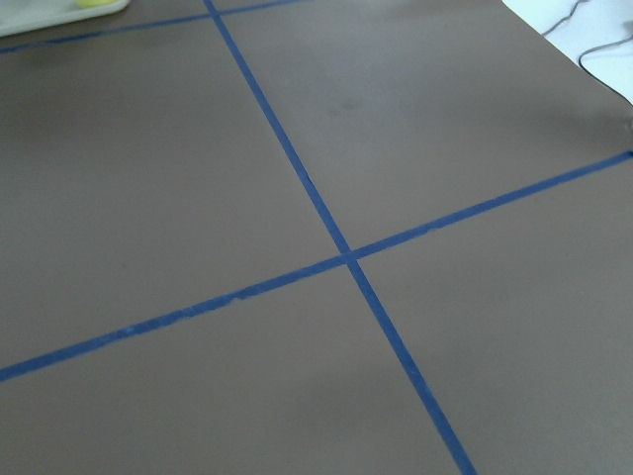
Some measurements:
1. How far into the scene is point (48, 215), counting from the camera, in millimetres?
401
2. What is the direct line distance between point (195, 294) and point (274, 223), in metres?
0.095
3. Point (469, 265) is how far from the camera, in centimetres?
39.8
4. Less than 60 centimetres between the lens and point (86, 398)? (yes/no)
Yes
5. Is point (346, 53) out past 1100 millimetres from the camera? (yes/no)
No
